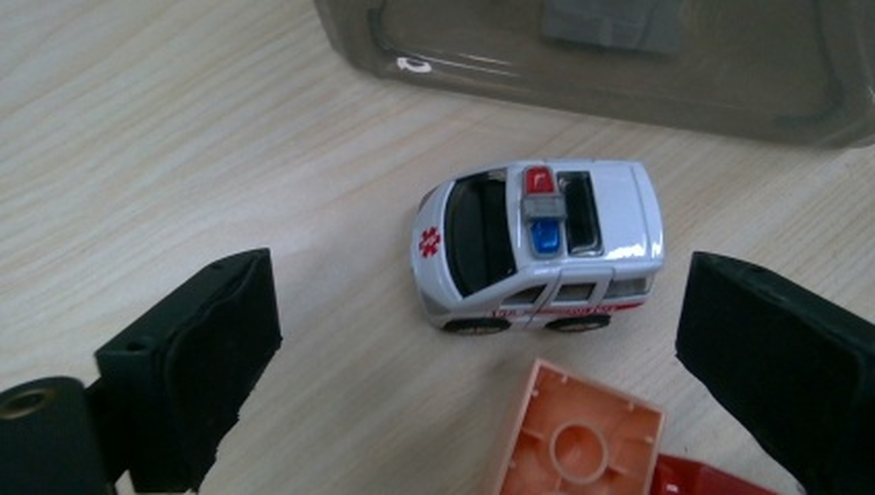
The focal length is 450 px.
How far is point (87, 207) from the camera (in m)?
0.141
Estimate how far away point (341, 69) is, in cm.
16.1
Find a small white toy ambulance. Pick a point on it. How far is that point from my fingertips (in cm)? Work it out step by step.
Where the fingertips would meet: at (475, 277), depth ≈ 11.4 cm
Small white toy ambulance: at (535, 246), depth ≈ 9.7 cm
Forward = object depth − fingertip depth = 9.7 − 11.4 = -1.7 cm
Right of the fingertips ≈ 1.2 cm
Down from the fingertips ≈ -0.8 cm
Distance = √(forward² + right² + down²) = √((-1.7)² + 1.2² + (-0.8)²) = 2.2 cm
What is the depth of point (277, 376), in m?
0.125
